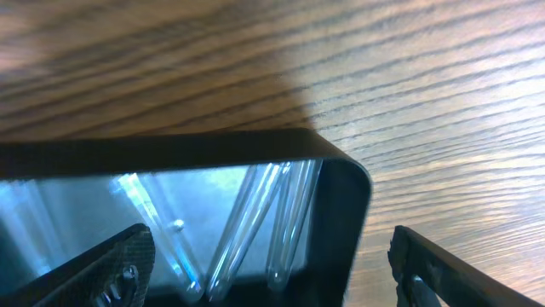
Question: Left or right: where is the black tray at (341,212) relative to the jaws?
A) right
B) left
Answer: A

Question: How far is the black tray at (341,212) in front of your fingers, counting only the gripper's forward direction?
A) 2 centimeters
B) 4 centimeters
Answer: B

